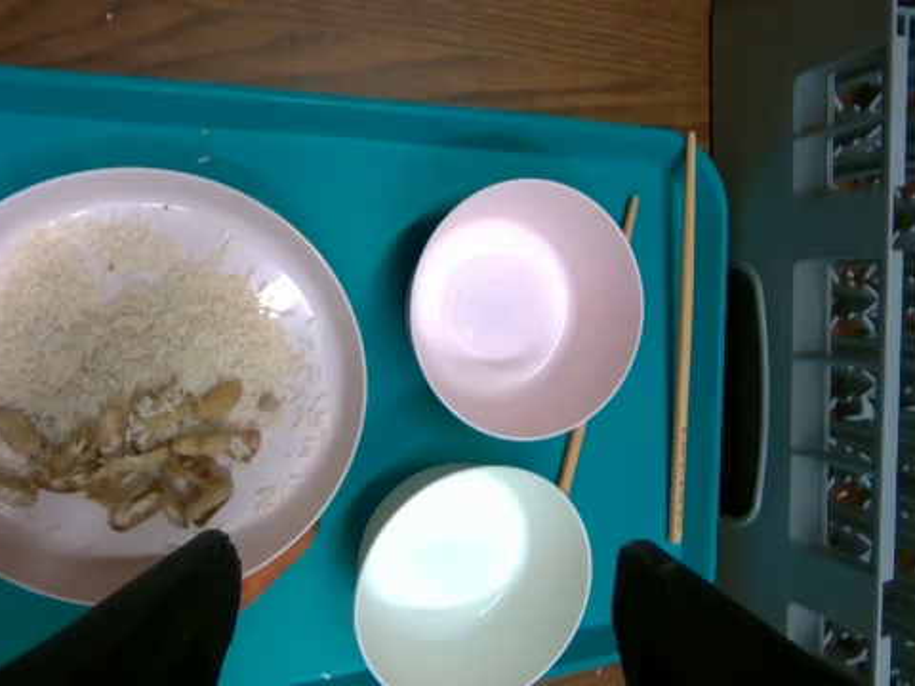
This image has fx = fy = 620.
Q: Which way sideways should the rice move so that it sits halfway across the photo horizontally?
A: Right.
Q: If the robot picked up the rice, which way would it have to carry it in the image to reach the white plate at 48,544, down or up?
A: Down.
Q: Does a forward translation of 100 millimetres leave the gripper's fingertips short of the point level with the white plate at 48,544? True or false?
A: True.
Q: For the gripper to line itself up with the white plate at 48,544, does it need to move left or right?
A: Left.
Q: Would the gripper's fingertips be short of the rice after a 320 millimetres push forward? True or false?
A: False.
